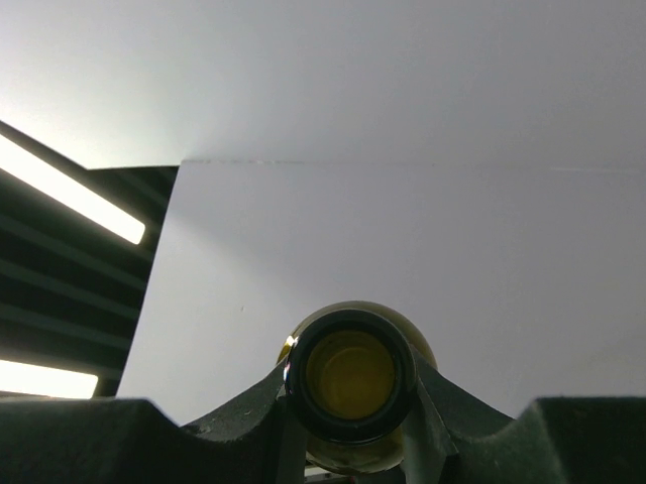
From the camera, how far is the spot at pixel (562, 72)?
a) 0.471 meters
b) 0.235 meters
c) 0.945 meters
a) 0.471 meters
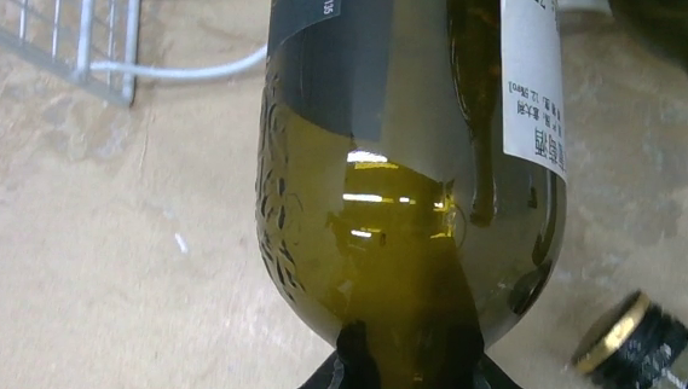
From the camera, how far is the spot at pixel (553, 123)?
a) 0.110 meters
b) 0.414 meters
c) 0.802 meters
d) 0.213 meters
a) 0.110 meters
